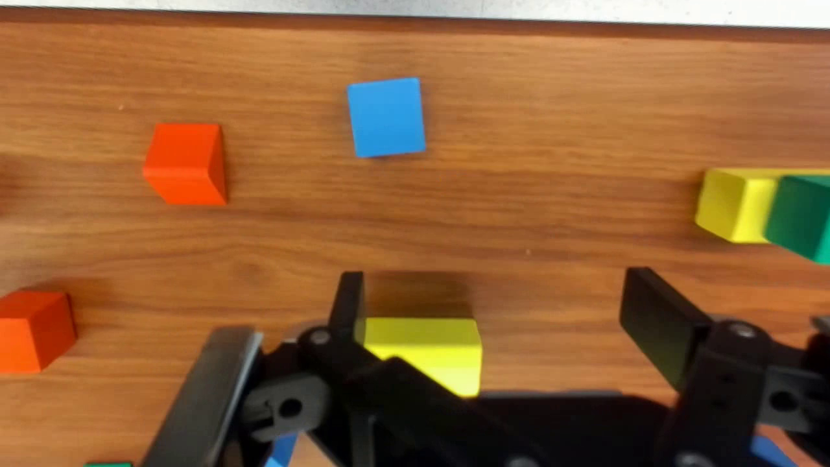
Q1. Trading the positions of the small blue cube seen at column 384, row 101 and the yellow block seen at column 739, row 190, which of them, the yellow block seen at column 739, row 190 or the small blue cube seen at column 384, row 101, moves to the right?
(1) the yellow block (2) the small blue cube
A1. (2)

Q2. A pointer held at the small blue cube seen at column 384, row 101 should indicate the yellow block seen at column 739, row 190. Which way in the image does it aim horizontally, left or right?
(1) right (2) left
A2. (1)

